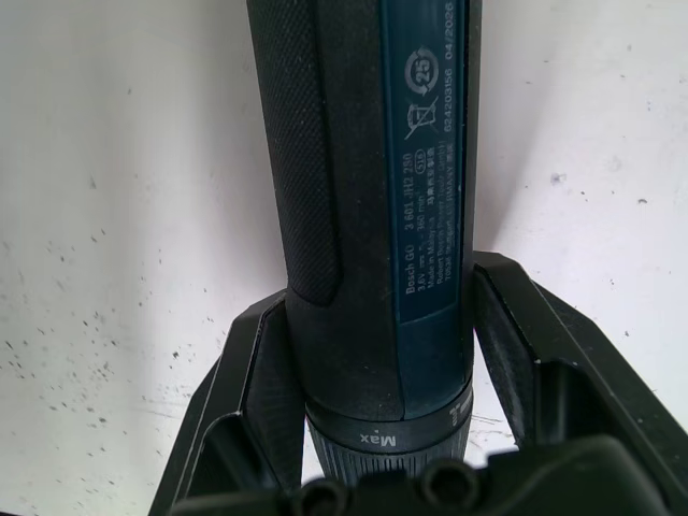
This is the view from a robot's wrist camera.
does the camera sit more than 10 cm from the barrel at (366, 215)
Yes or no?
No.
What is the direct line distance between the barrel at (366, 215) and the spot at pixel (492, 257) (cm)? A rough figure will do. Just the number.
4
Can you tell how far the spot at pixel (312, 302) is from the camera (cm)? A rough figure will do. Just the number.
7
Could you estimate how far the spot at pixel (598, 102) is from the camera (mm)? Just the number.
88
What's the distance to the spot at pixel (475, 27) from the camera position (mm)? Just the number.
63
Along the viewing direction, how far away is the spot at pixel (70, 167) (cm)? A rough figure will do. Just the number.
10
